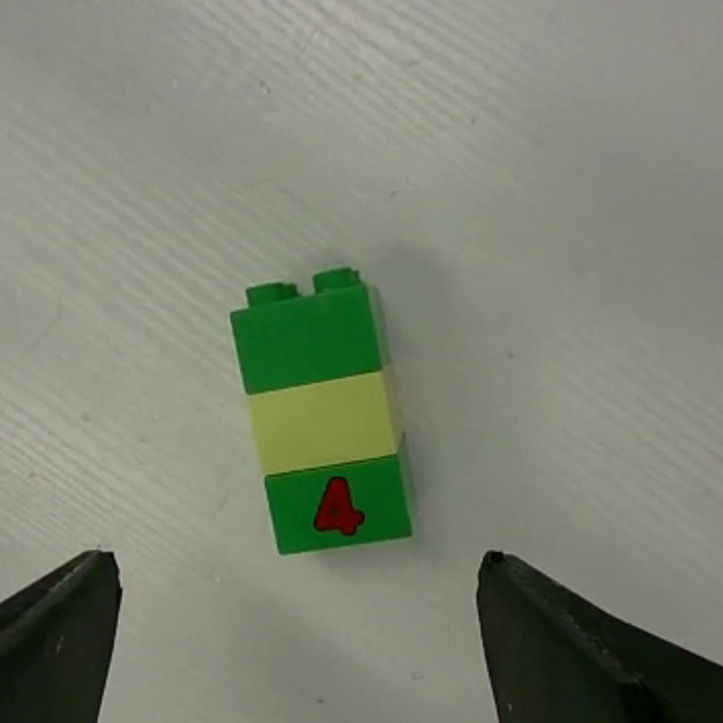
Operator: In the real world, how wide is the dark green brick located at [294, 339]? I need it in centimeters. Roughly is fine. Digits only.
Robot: 2
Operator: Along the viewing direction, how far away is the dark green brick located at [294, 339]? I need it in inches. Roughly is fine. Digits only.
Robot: 7
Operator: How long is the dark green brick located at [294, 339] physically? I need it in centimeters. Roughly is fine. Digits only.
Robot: 3
